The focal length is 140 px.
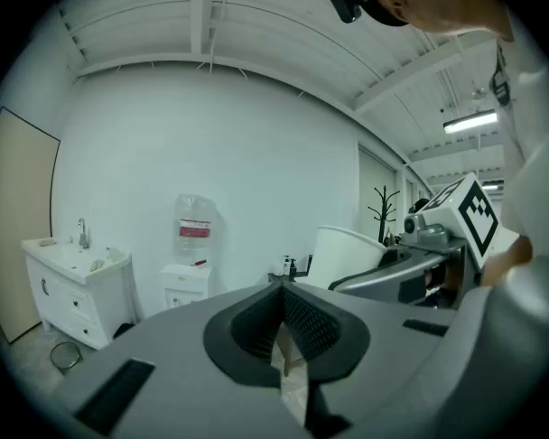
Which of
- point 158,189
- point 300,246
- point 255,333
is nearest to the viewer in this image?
point 255,333

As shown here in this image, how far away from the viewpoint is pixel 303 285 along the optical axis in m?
0.097

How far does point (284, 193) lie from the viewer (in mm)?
1163

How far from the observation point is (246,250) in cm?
106.1

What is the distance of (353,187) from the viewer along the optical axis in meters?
1.442

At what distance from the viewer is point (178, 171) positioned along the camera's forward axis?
889mm

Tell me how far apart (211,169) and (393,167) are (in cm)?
294.7

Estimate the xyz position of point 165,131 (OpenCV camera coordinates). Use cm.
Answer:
(-88.9, -71.2, 83.0)

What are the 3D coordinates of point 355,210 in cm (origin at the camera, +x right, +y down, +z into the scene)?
(95.5, -11.4, 146.1)

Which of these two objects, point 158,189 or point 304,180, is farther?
point 304,180

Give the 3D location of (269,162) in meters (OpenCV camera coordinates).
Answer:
(-0.045, -0.491, 1.114)

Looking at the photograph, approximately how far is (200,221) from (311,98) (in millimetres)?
1748

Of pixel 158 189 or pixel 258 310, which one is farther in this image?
pixel 158 189

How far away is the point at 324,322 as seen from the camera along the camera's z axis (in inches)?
2.36

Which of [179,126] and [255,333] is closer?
[255,333]

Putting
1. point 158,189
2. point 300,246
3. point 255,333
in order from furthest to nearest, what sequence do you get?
point 300,246
point 158,189
point 255,333

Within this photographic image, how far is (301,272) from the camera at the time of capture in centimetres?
119.3

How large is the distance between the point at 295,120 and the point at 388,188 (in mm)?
1976

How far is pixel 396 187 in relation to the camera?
2029mm

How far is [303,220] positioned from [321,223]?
8.28 inches

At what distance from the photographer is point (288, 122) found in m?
1.166

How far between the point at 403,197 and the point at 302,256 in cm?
235.6

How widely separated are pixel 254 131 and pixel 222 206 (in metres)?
0.703
